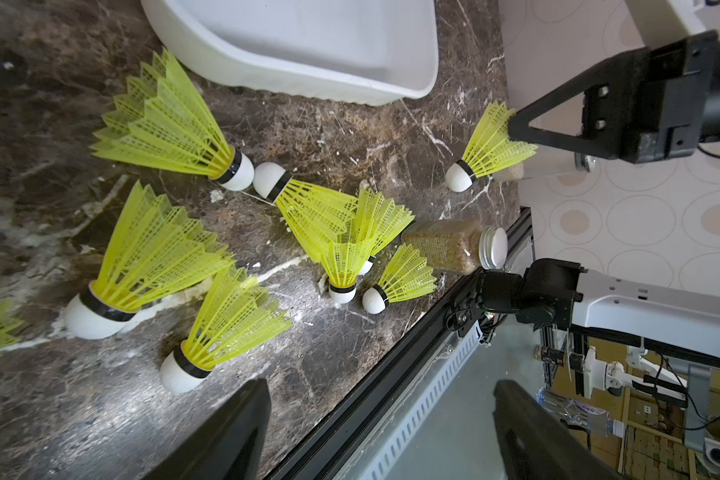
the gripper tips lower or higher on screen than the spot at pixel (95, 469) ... higher
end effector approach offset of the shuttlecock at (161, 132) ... 8 cm
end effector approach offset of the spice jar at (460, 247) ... 19 cm
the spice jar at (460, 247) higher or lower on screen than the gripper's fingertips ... higher
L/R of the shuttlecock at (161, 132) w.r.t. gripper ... left
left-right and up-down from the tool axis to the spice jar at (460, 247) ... 9 cm to the right, 5 cm down
